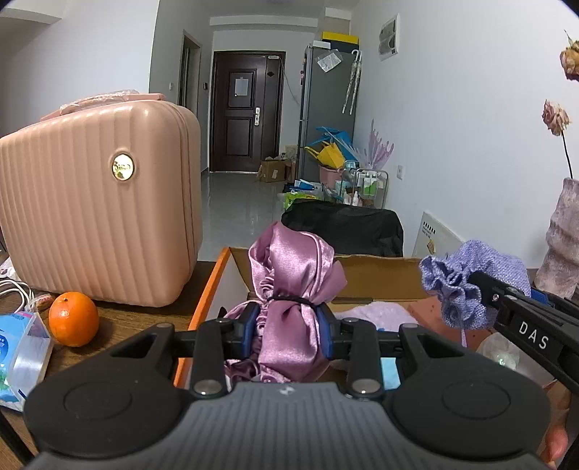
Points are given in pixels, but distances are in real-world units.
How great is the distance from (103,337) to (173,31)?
10.213ft

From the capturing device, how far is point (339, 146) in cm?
231.2

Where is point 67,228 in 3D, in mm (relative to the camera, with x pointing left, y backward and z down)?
(246, -228, -15)

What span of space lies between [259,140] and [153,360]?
181.11 inches

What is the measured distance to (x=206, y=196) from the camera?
328.7 cm

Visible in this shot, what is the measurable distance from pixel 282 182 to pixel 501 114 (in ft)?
11.239

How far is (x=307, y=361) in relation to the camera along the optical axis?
11.5 cm

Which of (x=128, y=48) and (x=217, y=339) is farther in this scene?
(x=128, y=48)

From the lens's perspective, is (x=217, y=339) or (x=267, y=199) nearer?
(x=217, y=339)

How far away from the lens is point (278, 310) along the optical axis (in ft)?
0.435

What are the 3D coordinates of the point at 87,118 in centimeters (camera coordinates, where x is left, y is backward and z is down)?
(19.1, -18.5, -11.8)

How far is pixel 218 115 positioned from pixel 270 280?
4.593 metres

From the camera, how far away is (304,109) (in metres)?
2.528

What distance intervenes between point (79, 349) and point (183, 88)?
11.704 ft

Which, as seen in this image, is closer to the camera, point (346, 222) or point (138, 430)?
point (138, 430)

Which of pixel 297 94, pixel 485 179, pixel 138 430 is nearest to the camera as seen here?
pixel 138 430

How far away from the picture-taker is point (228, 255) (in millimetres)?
302

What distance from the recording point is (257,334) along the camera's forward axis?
0.124 metres

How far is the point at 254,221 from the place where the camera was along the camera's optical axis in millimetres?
2652

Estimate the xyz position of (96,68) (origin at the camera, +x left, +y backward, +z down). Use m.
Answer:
(1.853, -1.709, -1.677)

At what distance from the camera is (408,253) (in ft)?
4.782

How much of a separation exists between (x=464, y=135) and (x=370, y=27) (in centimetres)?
184.6

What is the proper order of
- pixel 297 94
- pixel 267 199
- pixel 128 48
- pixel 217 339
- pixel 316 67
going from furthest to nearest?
1. pixel 297 94
2. pixel 267 199
3. pixel 316 67
4. pixel 128 48
5. pixel 217 339
